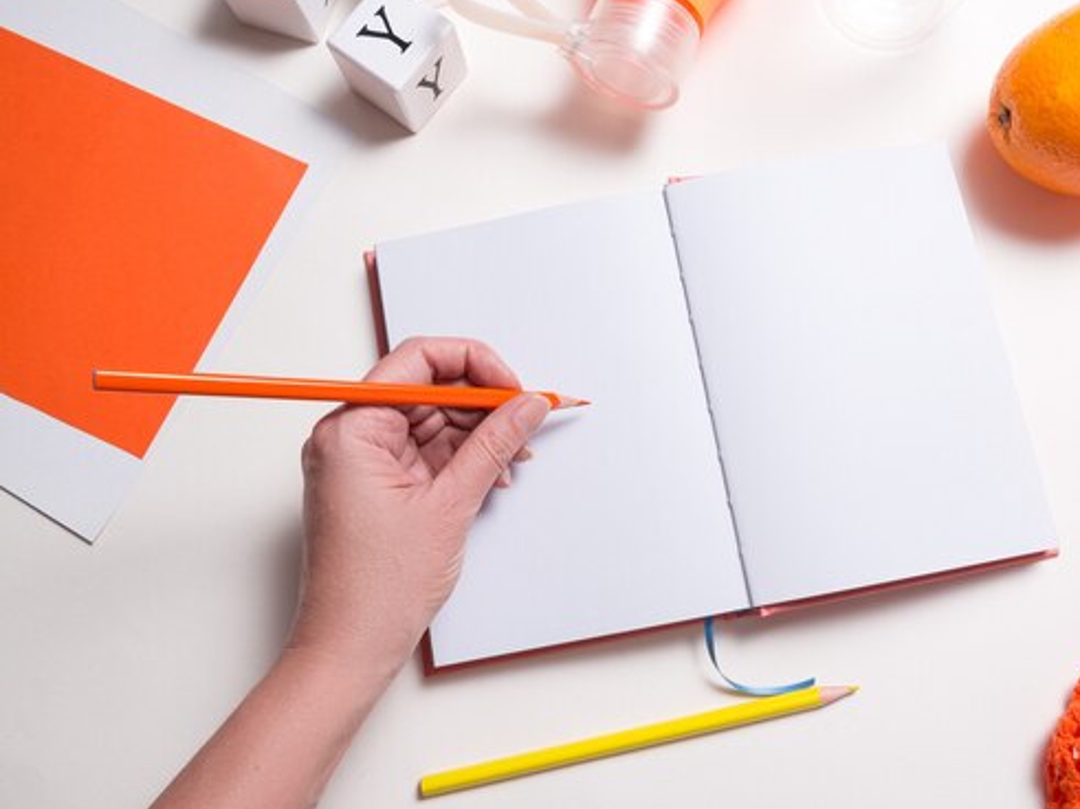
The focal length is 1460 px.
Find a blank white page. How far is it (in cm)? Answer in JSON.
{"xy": [597, 460], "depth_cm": 57.2}
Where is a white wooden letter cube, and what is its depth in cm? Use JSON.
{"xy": [399, 53], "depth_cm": 57.8}
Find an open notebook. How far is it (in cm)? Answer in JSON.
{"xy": [731, 399], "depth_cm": 57.3}
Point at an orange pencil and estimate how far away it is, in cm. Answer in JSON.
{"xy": [317, 388], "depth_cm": 52.3}
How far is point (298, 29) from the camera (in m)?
0.611
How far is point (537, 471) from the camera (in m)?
0.571
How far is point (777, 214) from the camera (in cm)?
58.5
